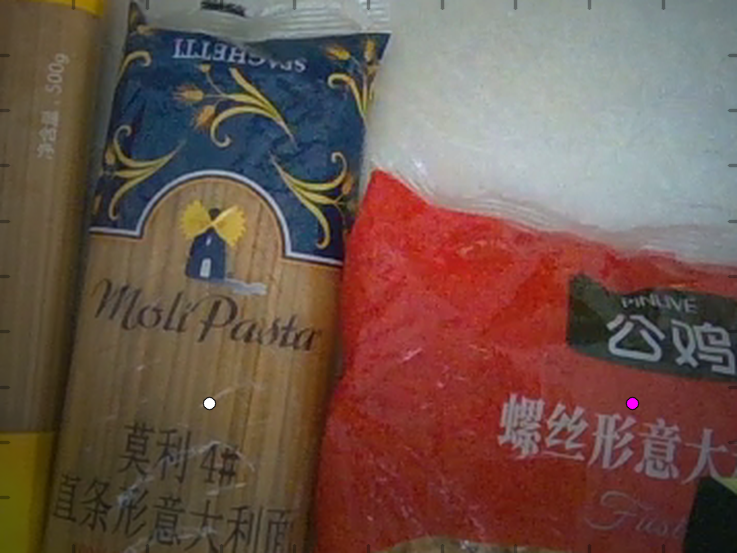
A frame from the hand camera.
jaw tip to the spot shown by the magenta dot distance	0.130 m
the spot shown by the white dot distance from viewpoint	0.225 m
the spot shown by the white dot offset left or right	0.025 m left
